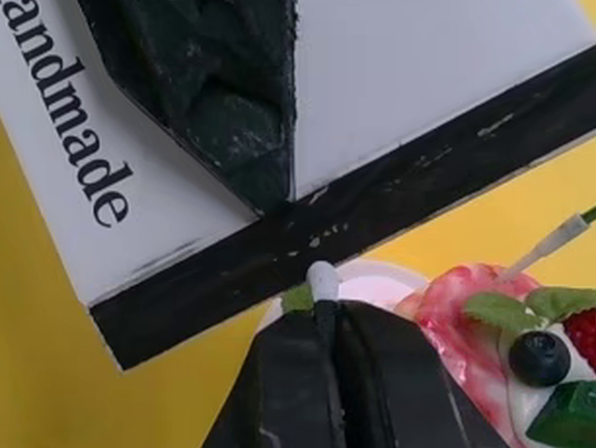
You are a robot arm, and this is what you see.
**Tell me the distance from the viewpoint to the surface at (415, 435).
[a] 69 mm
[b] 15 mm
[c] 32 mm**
a

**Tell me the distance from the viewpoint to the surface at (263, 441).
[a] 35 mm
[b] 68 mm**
b

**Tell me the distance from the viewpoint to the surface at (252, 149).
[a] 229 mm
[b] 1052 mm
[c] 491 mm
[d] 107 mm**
d

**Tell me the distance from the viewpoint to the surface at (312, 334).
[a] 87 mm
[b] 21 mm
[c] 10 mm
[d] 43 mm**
a

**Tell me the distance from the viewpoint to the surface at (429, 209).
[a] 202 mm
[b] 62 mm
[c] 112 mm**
c

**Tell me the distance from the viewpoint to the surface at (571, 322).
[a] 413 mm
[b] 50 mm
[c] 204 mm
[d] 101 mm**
c

